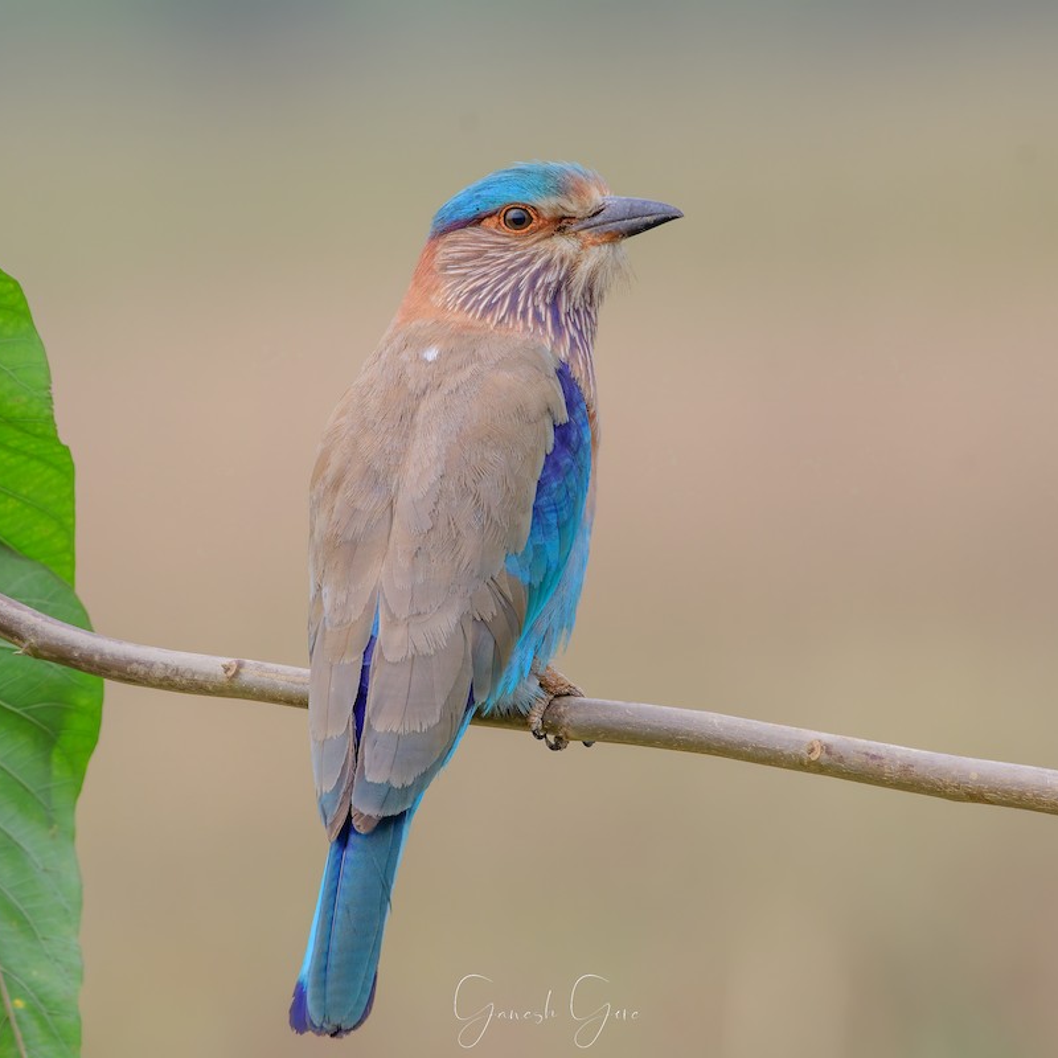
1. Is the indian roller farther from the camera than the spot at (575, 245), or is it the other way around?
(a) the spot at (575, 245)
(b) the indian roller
(a) the spot at (575, 245)
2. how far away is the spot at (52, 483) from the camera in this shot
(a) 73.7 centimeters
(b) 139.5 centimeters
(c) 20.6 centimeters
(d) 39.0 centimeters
(a) 73.7 centimeters
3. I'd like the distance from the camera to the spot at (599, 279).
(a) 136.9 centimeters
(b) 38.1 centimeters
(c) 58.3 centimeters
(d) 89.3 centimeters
(d) 89.3 centimeters
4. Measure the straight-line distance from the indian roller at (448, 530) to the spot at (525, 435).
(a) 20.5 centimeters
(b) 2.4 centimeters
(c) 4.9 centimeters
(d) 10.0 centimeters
(c) 4.9 centimeters
